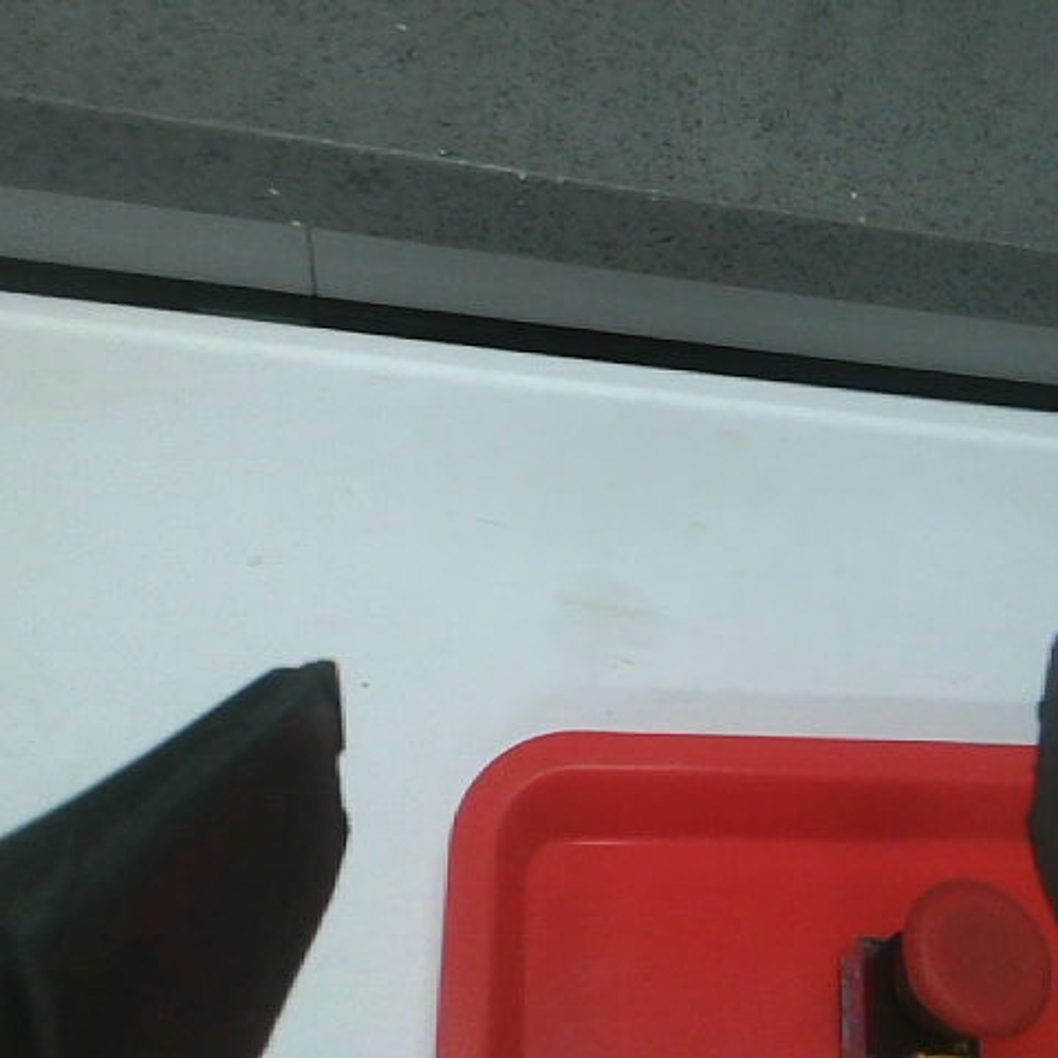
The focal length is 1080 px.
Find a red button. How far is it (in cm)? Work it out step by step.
Location: (975, 948)
Opposite edges: (903, 964), (1048, 951)
Size in the image = √((1048 − 903)² + (964 − 951)²) = 146 px
Actual size ≈ 3.7 cm
Depth = focal length × actual size / size in the image = 1080 × 3.7 / 146 = 27.4 cm
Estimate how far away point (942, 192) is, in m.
0.450
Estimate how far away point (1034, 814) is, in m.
0.110
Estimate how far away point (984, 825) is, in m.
0.369
